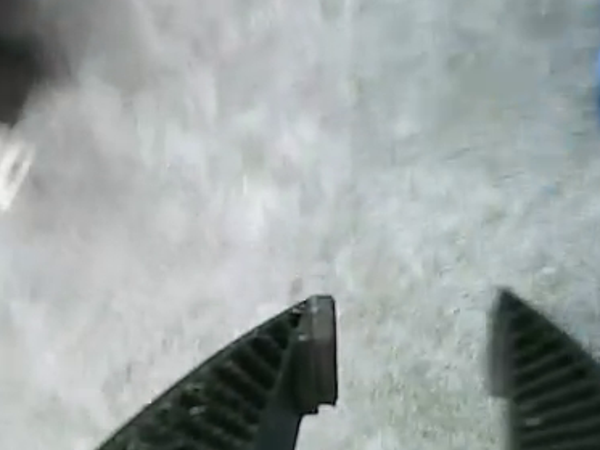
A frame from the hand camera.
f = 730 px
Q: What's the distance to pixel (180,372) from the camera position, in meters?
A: 0.210 meters
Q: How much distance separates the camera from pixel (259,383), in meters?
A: 0.109 meters
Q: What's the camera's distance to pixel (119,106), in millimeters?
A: 176 millimeters
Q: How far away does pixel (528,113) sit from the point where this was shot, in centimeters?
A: 16.6 centimeters
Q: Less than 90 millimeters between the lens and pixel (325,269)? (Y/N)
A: N
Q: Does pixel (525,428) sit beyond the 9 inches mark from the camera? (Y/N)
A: N
